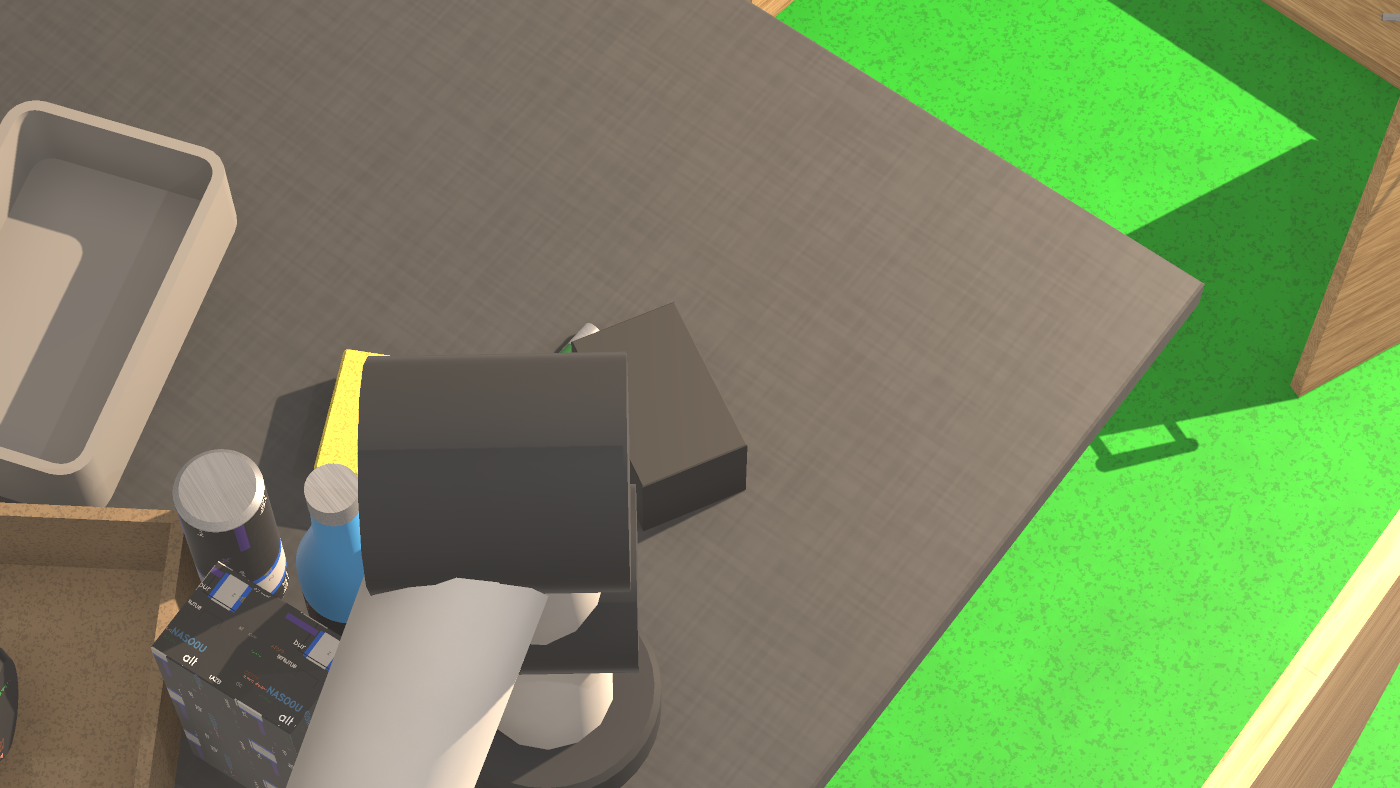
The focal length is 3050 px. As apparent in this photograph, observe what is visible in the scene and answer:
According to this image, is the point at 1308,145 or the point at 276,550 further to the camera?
the point at 1308,145

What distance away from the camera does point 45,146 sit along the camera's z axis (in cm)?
200.3

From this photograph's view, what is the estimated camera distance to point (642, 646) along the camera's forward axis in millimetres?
1823

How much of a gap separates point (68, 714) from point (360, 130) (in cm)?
44.4

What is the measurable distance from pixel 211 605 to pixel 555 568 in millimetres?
466

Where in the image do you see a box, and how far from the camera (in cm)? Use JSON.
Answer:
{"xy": [244, 676], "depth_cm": 167.1}

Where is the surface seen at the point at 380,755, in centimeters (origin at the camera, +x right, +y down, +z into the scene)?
(-13.7, 15.5, 130.6)

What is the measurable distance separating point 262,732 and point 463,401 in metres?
0.480

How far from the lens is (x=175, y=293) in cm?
191.3

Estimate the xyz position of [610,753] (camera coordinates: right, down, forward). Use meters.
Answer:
(-0.053, 0.211, 1.791)

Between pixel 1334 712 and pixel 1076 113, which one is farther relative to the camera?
pixel 1076 113

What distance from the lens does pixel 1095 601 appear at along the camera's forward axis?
2.718m

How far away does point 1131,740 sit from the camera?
8.719ft

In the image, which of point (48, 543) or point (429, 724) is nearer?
point (429, 724)

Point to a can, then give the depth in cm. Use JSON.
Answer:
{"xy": [230, 519], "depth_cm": 175.1}

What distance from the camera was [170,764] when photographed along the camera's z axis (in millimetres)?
1802

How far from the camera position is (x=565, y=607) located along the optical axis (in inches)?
59.59

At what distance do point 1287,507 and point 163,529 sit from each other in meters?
1.268

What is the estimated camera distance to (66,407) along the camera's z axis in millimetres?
1931
